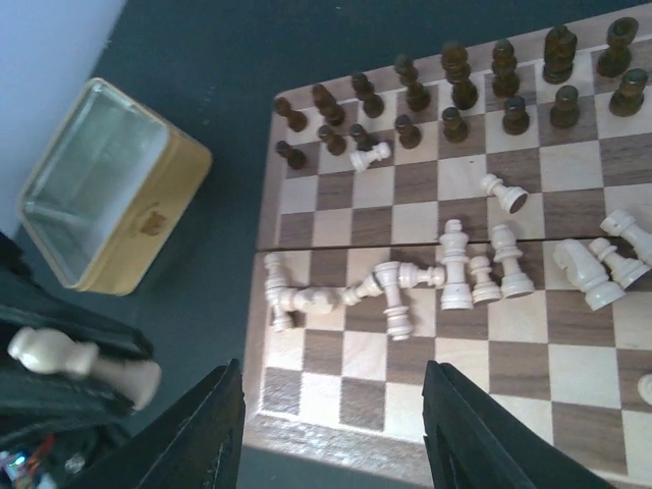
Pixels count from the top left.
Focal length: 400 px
am i left of the standing dark chessmen at (455,64)
True or false?
True.

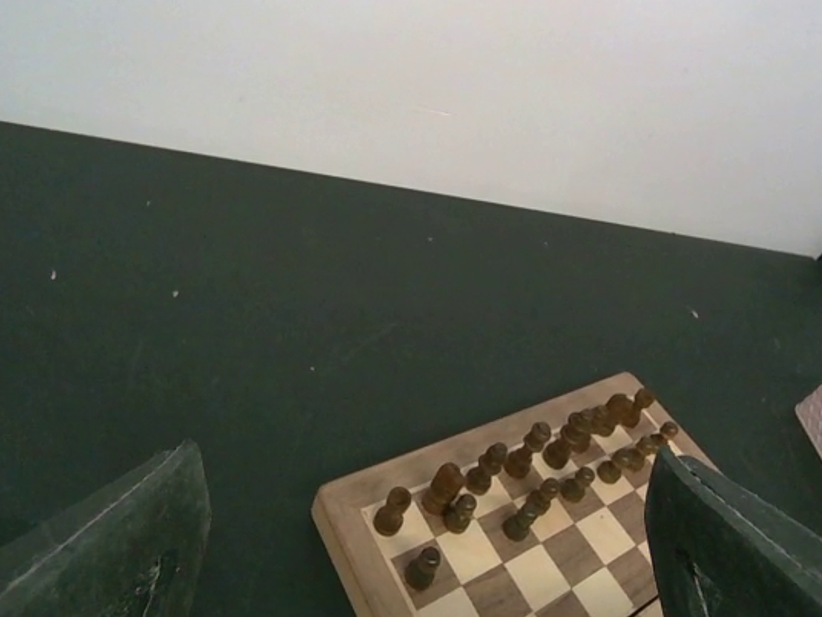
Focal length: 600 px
am i left of the board at (339,521)
True or false?
False.

